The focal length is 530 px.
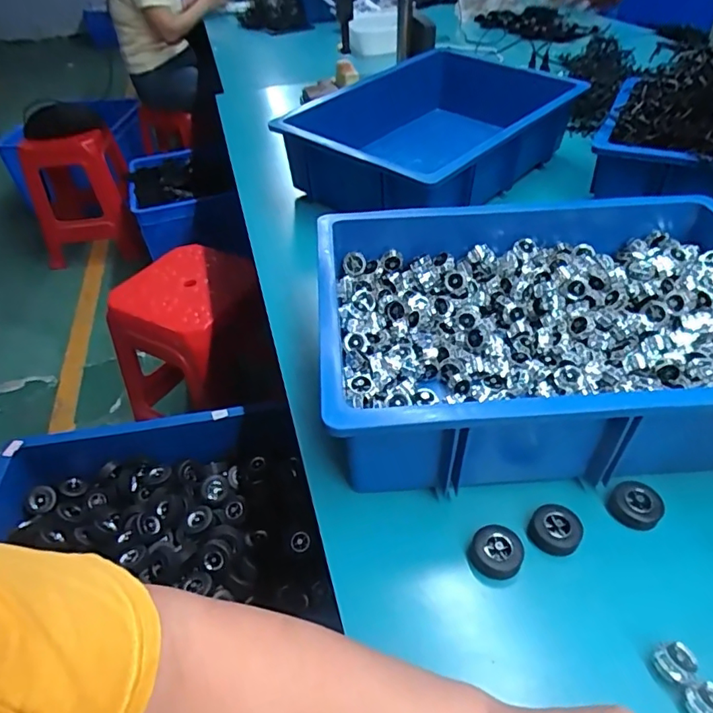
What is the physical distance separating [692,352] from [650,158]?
1.199 feet

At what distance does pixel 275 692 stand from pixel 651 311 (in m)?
0.503

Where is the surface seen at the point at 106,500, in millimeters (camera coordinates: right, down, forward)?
(-347, 199, 735)

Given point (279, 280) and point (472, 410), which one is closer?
point (472, 410)

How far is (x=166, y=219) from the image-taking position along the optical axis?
214.9 cm

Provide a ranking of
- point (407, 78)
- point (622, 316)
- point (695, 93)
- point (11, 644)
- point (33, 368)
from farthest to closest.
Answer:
point (33, 368), point (407, 78), point (695, 93), point (622, 316), point (11, 644)

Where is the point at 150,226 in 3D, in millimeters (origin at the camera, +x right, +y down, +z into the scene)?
(-847, -535, 2170)

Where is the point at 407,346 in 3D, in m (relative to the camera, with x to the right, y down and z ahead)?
(0.052, -0.011, 0.549)

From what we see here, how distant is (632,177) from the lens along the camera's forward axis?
78.1 centimetres

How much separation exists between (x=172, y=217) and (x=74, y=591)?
2.089 m

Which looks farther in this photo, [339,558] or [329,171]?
[329,171]

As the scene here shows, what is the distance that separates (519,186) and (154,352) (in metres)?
0.852

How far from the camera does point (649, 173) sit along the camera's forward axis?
2.499 ft

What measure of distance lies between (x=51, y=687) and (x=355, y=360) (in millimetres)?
354

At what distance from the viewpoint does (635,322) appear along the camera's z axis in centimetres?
54.8

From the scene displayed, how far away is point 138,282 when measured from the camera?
1.313 metres

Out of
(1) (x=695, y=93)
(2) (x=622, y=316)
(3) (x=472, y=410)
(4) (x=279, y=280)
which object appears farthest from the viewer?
(4) (x=279, y=280)

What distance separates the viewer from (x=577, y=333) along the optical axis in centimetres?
55.1

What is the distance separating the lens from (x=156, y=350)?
121.1cm

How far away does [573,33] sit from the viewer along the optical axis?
5.957 feet

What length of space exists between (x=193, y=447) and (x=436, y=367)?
1.302 ft

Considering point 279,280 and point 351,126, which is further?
point 351,126

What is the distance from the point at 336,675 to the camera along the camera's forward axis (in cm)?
30.0
